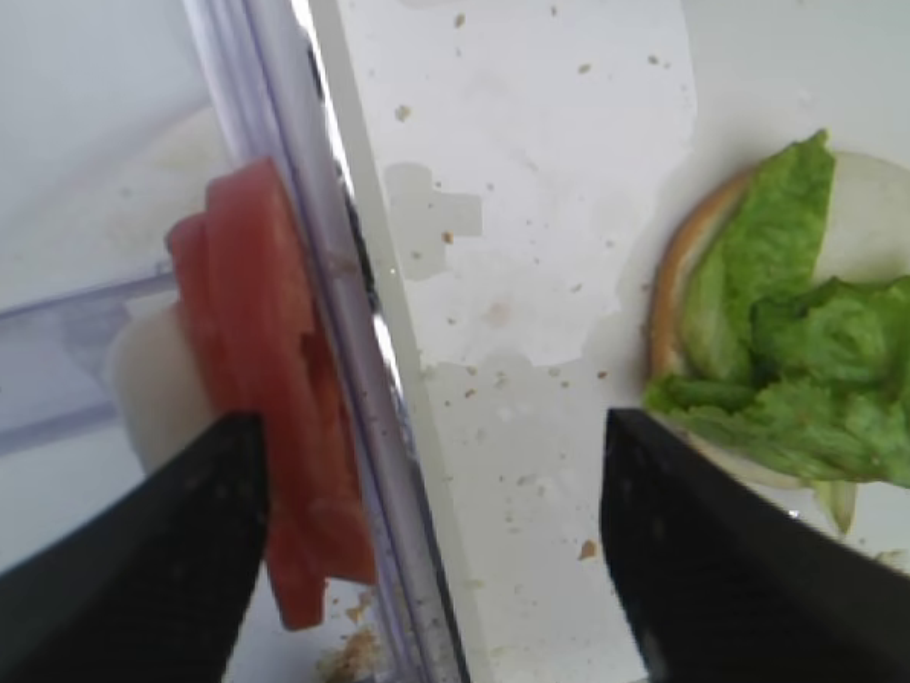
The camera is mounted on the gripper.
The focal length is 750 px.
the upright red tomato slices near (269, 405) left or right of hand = left
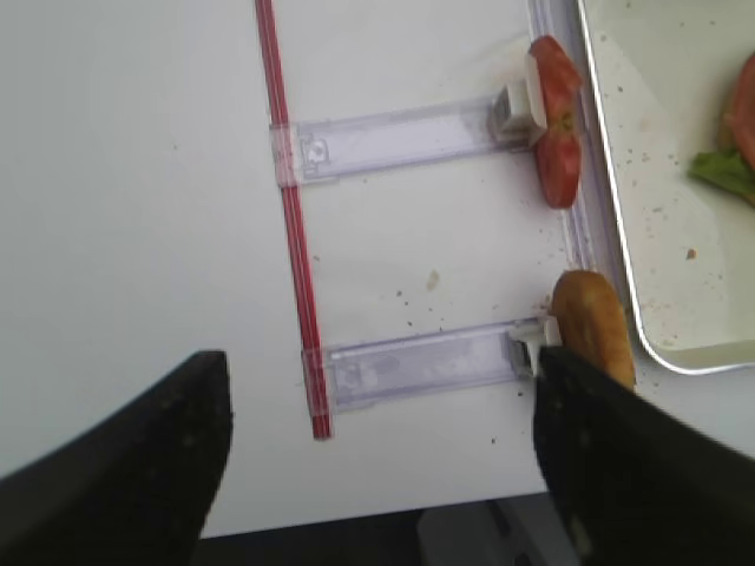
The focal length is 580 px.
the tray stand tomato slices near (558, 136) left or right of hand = right
